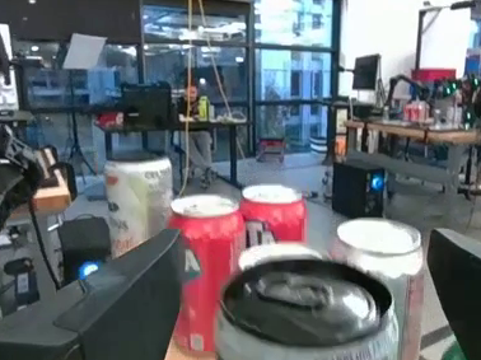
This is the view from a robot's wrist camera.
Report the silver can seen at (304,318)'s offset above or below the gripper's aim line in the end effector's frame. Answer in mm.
40 mm down
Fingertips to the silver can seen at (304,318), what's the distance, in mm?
approx. 46 mm
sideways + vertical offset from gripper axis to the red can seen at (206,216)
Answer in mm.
67 mm left and 85 mm down
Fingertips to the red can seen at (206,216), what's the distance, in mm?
approx. 222 mm
